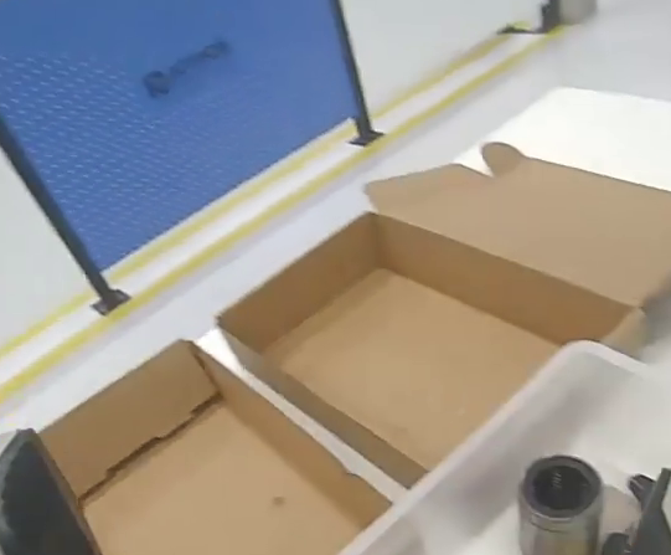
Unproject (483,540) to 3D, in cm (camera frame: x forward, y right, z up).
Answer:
(39.1, 10.6, -18.3)

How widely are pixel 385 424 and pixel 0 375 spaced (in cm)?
221.3

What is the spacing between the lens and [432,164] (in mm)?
2708

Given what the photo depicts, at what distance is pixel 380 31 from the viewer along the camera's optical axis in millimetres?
3100

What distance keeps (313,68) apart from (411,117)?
1.768 ft

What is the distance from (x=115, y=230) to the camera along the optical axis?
2.543m

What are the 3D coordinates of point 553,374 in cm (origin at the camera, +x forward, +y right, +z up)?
(38.0, 14.2, -6.1)

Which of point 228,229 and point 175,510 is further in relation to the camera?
point 228,229

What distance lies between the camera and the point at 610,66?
3.007 meters

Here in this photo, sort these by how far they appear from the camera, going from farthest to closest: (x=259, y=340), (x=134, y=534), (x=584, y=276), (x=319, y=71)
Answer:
(x=319, y=71)
(x=259, y=340)
(x=584, y=276)
(x=134, y=534)

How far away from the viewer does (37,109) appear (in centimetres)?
225.5

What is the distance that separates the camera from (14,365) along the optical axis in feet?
7.520

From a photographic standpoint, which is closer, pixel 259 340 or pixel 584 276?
pixel 584 276

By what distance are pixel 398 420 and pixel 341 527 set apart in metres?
0.114

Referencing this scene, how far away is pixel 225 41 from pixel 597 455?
2521mm

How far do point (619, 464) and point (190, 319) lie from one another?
78.25 inches

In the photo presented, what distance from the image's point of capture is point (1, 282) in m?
2.298

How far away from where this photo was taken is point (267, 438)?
1.705 ft

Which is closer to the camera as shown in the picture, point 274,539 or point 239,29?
point 274,539

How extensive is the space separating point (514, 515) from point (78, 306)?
2.421 metres

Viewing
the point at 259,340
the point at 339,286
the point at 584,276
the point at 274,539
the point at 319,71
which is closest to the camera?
the point at 274,539

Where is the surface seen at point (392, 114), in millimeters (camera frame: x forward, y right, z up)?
(3241, 288, 788)

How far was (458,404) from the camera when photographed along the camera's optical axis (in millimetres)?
503
